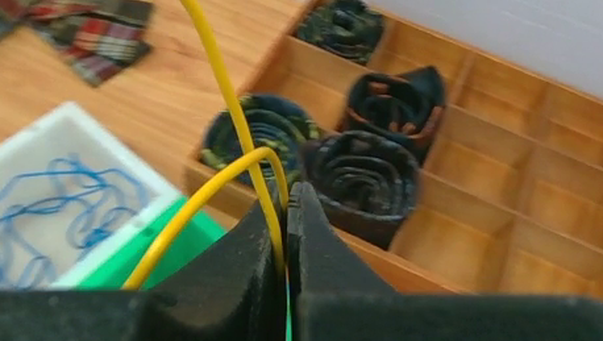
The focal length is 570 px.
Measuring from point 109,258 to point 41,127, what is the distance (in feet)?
0.396

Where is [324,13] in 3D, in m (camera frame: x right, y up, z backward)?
(0.023, 0.155, -0.547)

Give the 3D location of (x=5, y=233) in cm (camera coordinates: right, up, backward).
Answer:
(-22.5, -4.7, -43.9)

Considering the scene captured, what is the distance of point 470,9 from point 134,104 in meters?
0.341

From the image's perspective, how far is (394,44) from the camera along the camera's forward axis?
570mm

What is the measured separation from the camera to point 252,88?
496mm

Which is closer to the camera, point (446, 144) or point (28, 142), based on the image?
point (28, 142)

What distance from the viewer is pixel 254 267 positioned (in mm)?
90

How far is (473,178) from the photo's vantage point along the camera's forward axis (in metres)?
0.516

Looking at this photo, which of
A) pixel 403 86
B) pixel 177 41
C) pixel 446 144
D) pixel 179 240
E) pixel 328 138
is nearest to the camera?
pixel 179 240

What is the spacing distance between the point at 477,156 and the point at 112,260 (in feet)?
1.107

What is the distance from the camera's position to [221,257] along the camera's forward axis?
9.6cm

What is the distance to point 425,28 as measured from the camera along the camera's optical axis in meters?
0.571

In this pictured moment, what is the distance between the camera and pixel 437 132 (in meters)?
0.478

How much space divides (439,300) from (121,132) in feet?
1.660

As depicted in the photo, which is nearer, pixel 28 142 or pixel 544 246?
pixel 28 142

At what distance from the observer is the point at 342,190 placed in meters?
0.455

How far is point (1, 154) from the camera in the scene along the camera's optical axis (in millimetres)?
394

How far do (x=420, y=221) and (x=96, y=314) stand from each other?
472 millimetres

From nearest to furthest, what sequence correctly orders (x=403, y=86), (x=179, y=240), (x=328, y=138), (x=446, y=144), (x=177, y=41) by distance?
(x=179, y=240)
(x=328, y=138)
(x=403, y=86)
(x=446, y=144)
(x=177, y=41)

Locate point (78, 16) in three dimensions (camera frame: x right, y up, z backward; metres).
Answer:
(-0.223, 0.155, -0.560)

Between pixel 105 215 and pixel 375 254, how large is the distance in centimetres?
21.4

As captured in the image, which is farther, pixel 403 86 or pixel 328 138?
pixel 403 86
